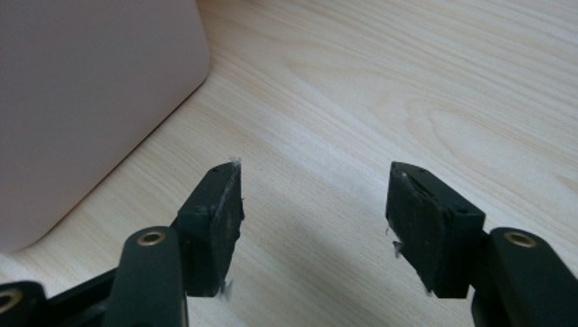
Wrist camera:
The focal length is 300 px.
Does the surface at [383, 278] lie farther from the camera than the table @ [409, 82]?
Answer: no
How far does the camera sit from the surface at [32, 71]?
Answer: 4 inches
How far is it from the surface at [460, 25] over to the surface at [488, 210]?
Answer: 5 inches
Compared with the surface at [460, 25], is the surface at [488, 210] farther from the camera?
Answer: no
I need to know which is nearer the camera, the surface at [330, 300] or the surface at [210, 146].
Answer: the surface at [330, 300]
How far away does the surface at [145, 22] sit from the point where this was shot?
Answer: 5 inches
